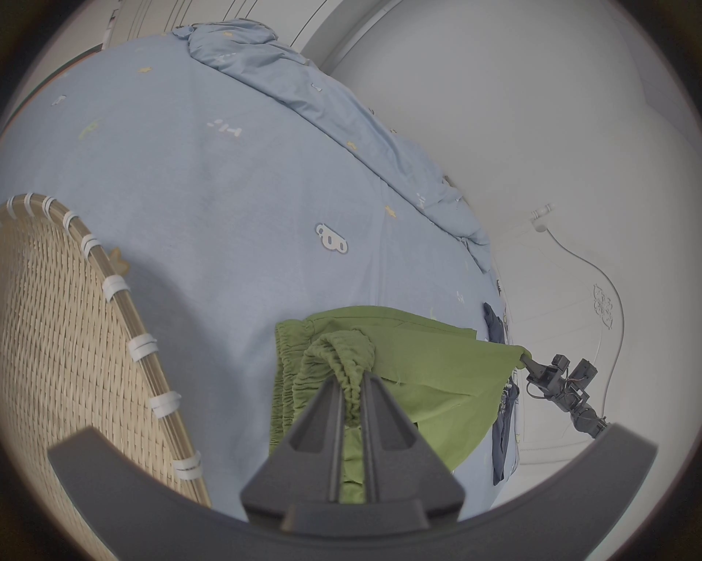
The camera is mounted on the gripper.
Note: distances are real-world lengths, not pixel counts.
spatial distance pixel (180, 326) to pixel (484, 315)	0.791m
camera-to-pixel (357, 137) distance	0.384m
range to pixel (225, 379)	0.118m
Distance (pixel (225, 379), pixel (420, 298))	0.316m
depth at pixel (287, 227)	0.206m
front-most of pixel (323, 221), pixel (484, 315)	Pixel (323, 221)
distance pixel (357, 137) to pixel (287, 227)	0.344m
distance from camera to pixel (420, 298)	0.335m
